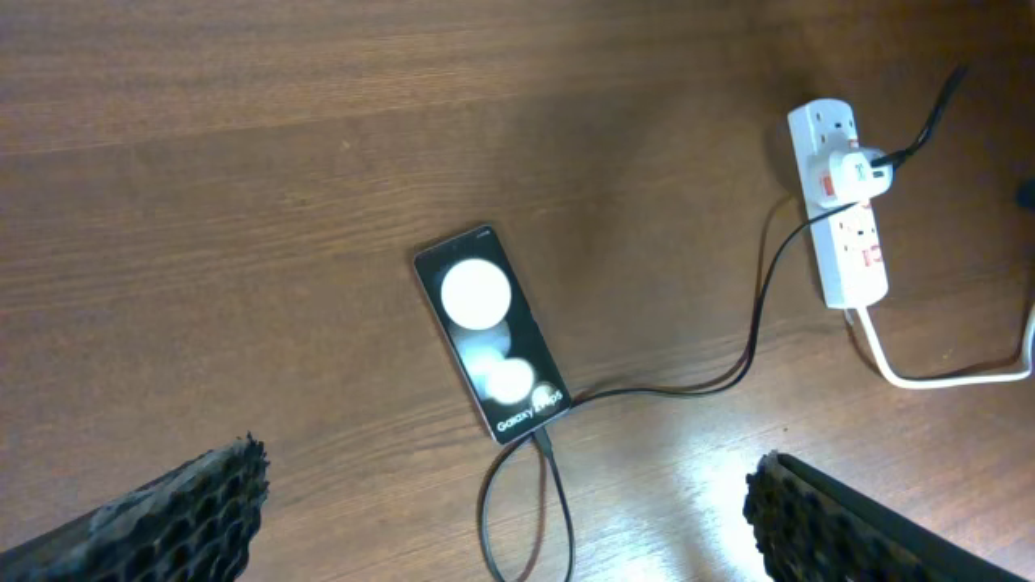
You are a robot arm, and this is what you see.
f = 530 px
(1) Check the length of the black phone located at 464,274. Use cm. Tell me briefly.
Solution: The estimate for the length of the black phone located at 464,274 is 16 cm.
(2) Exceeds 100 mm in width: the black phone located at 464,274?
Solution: no
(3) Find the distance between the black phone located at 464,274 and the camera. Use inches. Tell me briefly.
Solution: In camera coordinates, the black phone located at 464,274 has a depth of 16 in.
